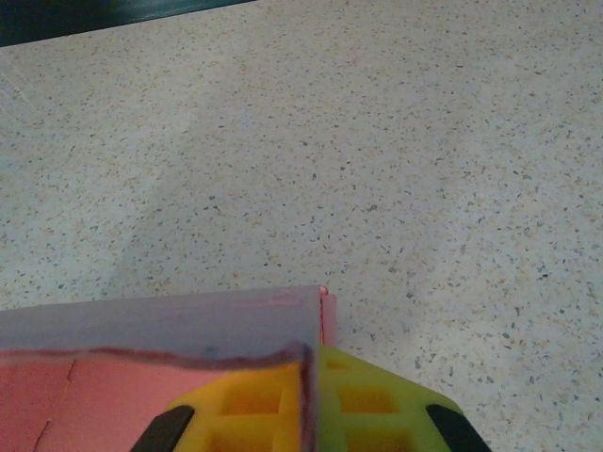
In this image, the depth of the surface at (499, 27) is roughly 0.320 metres.
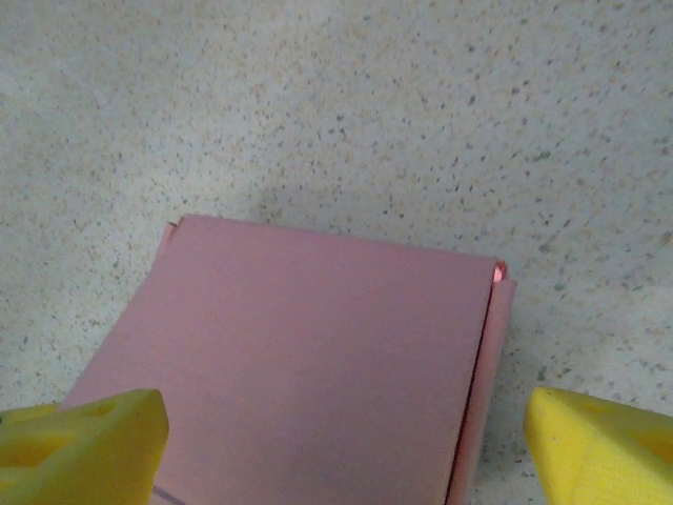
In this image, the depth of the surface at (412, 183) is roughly 0.207 metres.
